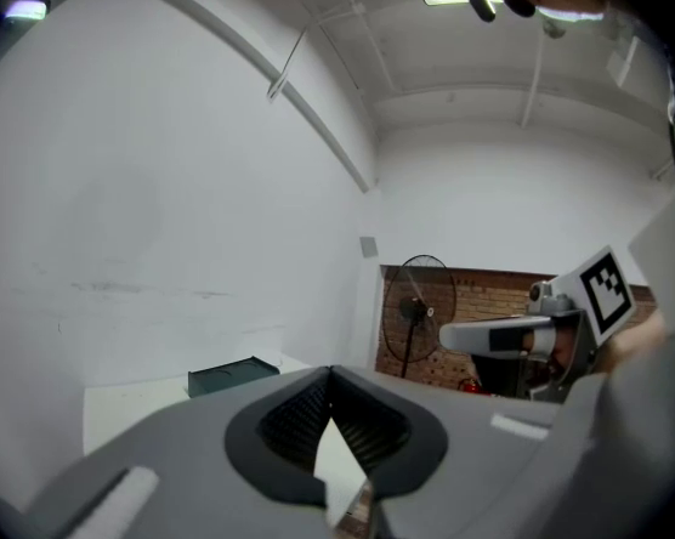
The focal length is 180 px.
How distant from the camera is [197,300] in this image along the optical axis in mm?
487

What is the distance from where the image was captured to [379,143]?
1.865 m

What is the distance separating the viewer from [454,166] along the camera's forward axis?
147.9cm

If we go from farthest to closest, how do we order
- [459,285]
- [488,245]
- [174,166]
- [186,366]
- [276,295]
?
1. [459,285]
2. [488,245]
3. [276,295]
4. [186,366]
5. [174,166]

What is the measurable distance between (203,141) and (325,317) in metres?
1.118

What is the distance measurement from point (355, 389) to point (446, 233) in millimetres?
1688

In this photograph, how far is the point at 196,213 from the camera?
18.74 inches

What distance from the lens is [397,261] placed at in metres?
1.598

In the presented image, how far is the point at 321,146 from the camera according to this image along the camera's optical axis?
3.486 ft

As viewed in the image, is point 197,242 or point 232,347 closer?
point 197,242

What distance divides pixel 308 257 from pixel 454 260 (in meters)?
1.192

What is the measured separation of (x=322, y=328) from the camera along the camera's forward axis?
1.160 meters

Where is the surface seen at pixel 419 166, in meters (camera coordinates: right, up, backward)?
(0.814, 1.014, -1.630)

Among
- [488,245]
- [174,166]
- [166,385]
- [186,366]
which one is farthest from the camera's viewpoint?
[488,245]

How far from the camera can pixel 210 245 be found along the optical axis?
1.733 feet

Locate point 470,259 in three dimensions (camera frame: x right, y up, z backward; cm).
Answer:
(108.8, 9.6, -134.2)

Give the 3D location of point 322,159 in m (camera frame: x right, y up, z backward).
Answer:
(-0.088, 0.707, -1.083)

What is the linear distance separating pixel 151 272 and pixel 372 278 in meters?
1.540

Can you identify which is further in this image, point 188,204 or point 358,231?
point 358,231

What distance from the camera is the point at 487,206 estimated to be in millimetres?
1318

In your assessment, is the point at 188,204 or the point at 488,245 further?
the point at 488,245

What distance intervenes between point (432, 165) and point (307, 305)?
1.727 meters

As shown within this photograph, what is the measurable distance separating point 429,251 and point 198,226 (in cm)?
158.2
